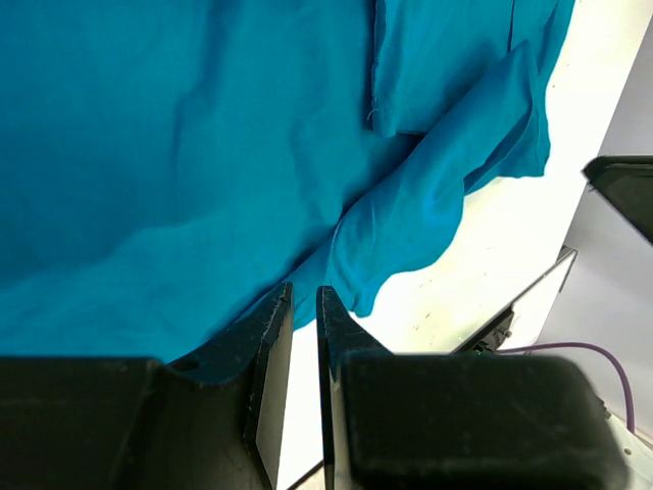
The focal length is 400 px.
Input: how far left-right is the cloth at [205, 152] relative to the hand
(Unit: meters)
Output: Left 0.042 meters.
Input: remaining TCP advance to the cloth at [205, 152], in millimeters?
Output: About 54 millimeters.
